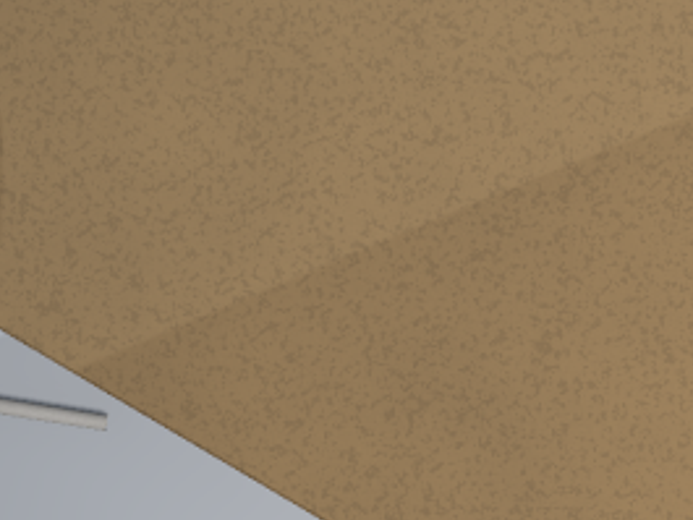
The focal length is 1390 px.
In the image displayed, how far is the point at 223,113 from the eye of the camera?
0.249 meters

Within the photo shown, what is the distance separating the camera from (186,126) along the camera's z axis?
0.817 feet

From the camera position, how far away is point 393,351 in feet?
0.834

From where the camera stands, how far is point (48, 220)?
24.8cm

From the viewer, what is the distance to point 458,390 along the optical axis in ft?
0.838

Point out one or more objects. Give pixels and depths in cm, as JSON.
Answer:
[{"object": "box", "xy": [362, 152], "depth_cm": 25.2}]

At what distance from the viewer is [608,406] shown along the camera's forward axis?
0.258m

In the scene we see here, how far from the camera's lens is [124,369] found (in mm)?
251

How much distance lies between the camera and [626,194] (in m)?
0.255
